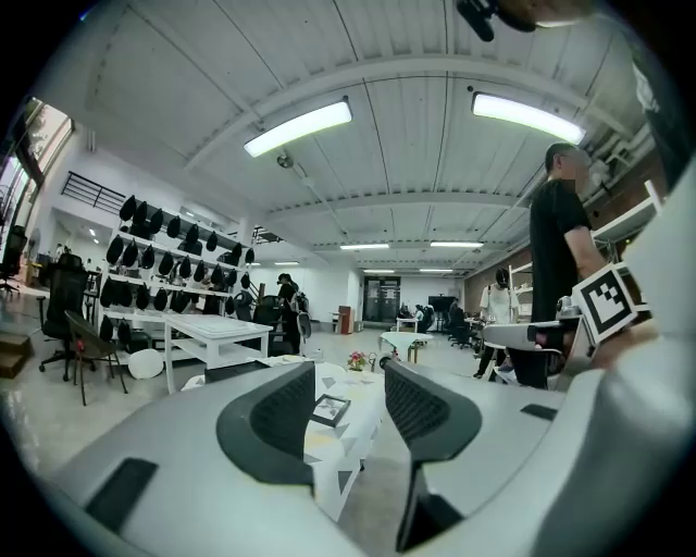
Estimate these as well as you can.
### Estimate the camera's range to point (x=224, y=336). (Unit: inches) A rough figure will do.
~33 inches.

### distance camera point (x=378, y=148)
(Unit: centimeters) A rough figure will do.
~169 centimeters.

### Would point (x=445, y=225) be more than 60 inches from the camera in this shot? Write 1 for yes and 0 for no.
1

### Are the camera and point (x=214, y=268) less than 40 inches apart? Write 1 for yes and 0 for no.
0

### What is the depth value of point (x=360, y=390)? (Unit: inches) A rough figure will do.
~26 inches.

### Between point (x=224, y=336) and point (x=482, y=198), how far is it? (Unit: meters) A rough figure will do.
~3.50 meters.

